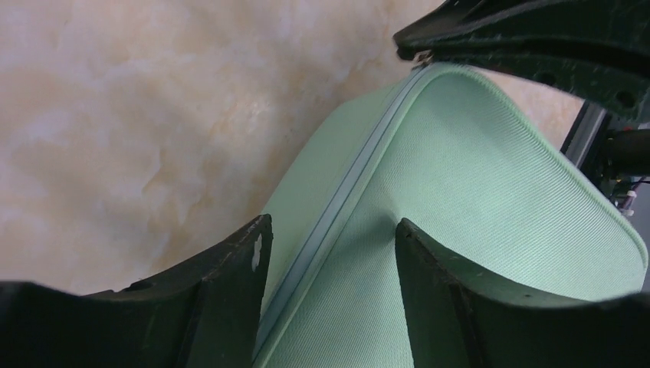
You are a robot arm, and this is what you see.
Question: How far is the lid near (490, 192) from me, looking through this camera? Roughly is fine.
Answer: Approximately 176 millimetres

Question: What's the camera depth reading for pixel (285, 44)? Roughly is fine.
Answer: Approximately 225 millimetres

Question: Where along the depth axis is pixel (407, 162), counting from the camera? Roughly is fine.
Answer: Approximately 155 millimetres

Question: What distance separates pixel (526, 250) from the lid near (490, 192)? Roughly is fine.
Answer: Approximately 45 millimetres

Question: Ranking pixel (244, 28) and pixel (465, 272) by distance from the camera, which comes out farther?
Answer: Pixel (244, 28)

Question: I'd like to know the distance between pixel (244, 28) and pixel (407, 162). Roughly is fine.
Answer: Approximately 139 millimetres

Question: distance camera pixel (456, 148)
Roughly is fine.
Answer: Approximately 167 millimetres

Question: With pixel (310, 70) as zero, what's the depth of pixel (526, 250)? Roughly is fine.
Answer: Approximately -46 millimetres

